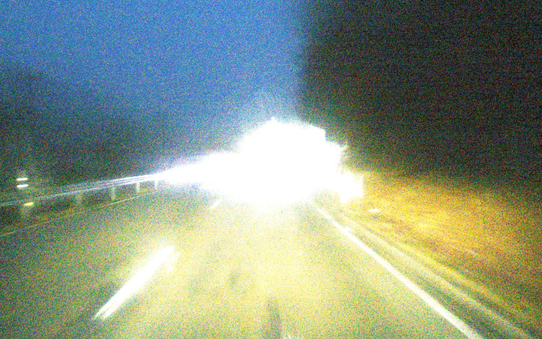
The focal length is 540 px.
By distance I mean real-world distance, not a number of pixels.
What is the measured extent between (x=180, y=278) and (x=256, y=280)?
978 mm

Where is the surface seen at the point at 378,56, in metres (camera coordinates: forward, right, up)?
(25.40, 5.06, 5.07)

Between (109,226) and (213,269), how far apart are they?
5.32m

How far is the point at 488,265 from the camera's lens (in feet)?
24.0

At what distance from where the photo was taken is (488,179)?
39.0 feet

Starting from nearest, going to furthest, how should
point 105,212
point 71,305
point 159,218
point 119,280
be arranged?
point 71,305, point 119,280, point 159,218, point 105,212

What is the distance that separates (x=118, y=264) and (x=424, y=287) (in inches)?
164

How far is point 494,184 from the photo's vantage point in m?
10.8

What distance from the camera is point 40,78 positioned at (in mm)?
26098

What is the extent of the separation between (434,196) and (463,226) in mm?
3635

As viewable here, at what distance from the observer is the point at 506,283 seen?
636cm

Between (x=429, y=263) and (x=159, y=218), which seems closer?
(x=429, y=263)

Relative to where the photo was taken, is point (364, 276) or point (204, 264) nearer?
point (364, 276)

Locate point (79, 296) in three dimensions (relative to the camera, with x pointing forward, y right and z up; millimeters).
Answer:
(5994, -2110, -1334)

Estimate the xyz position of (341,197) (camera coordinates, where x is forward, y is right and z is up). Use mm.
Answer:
(18593, 2441, -923)

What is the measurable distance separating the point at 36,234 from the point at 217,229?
3625mm

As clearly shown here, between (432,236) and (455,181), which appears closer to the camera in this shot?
(432,236)

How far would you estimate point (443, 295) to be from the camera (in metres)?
6.42

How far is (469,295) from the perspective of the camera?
6061mm

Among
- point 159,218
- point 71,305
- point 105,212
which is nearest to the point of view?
point 71,305

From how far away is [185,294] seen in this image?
6.27m

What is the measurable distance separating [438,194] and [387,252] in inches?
195

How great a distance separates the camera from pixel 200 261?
7920mm
